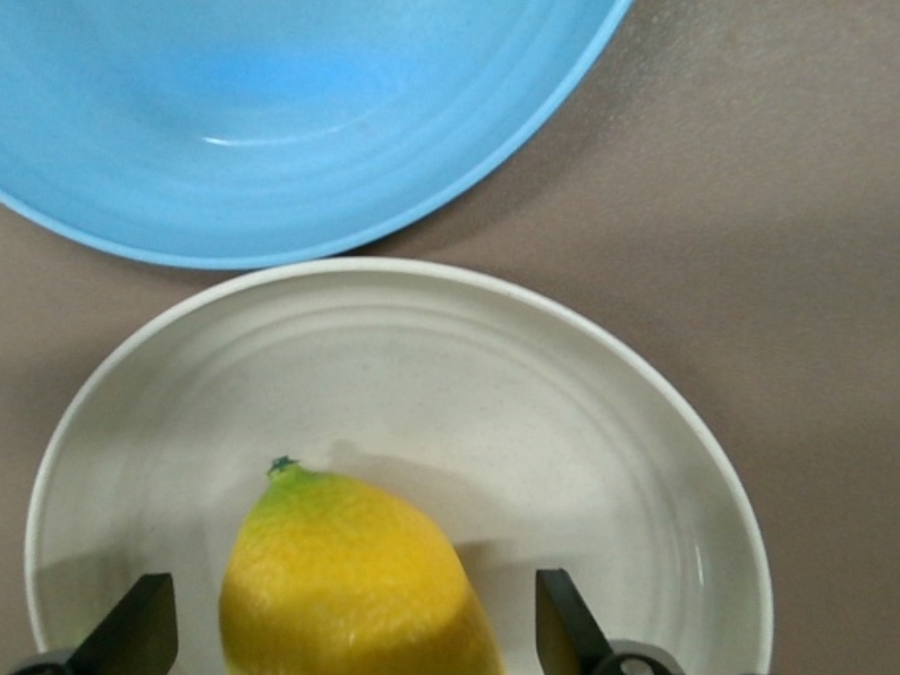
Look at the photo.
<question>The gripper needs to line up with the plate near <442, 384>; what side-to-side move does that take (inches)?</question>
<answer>Approximately 0.9 in to the right.</answer>
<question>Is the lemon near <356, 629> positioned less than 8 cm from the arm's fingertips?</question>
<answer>yes</answer>
